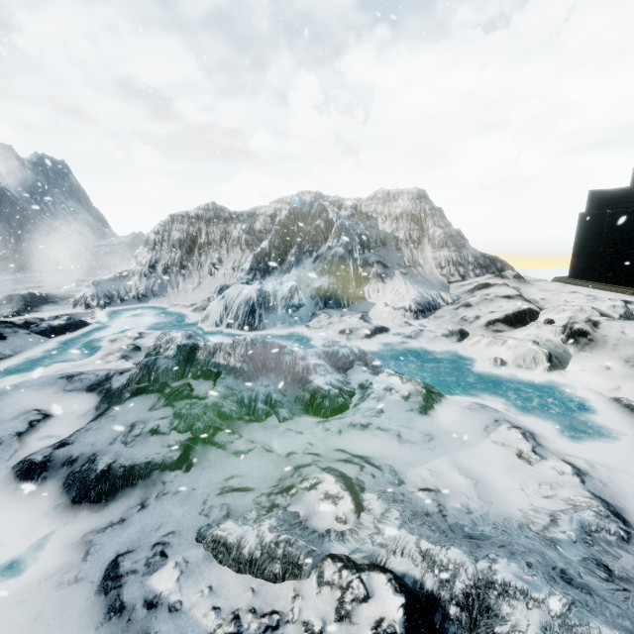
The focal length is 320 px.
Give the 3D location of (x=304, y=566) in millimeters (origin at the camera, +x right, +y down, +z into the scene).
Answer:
(-112, 2260, 2875)

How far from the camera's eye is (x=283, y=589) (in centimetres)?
276

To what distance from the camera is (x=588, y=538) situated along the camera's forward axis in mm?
3275

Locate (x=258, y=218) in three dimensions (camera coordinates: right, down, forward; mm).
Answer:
(-3780, -6321, 20328)

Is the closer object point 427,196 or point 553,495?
point 553,495

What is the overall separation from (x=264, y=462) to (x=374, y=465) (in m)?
1.55

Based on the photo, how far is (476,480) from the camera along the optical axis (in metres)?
4.18

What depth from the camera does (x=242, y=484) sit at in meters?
4.04

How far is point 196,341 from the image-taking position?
7.00 meters

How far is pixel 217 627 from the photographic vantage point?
8.14 feet

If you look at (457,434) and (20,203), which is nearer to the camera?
(457,434)

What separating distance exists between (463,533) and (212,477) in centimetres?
307

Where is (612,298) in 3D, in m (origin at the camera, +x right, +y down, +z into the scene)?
(9.46, -0.59, 10.14)

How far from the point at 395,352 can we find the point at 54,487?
7.72 meters

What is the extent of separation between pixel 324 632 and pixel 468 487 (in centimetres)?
250

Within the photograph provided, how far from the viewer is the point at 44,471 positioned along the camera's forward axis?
4391mm

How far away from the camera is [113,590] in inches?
114

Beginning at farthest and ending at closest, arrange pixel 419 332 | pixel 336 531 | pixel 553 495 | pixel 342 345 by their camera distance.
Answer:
pixel 419 332
pixel 342 345
pixel 553 495
pixel 336 531

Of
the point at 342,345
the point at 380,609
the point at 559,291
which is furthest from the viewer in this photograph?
the point at 559,291

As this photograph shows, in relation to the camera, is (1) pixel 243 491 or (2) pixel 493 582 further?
(1) pixel 243 491

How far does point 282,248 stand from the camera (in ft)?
52.8

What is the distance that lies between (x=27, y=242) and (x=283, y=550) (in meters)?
38.7

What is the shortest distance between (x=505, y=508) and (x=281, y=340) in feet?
25.7
